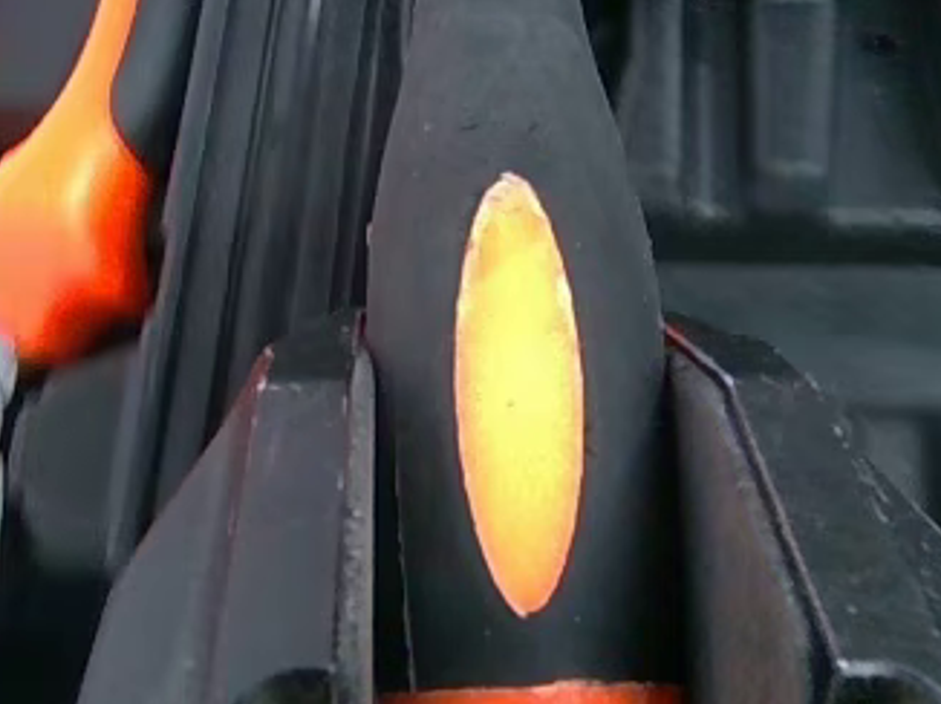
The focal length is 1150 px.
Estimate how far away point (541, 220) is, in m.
0.081
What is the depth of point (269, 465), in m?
0.069
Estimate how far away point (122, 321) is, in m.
0.121
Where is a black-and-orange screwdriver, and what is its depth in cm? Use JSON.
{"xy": [486, 318], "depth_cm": 7.8}
